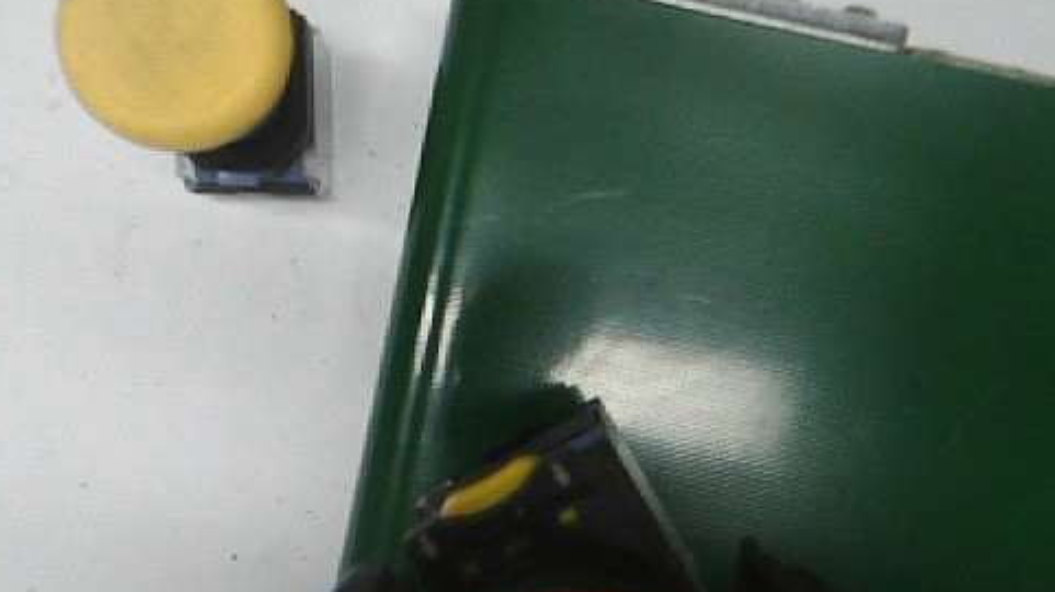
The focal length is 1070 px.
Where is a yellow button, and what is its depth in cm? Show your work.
Location: (172, 14)
Endpoints: (58, 36), (292, 36)
Size in pixels = 292 - 58 = 234 px
Actual size: about 3.8 cm
Depth = focal length * actual size / size in pixels = 1070 * 3.8 / 234 = 17.4 cm
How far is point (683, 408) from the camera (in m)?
0.190
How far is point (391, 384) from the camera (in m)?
0.189
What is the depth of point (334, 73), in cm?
25.2
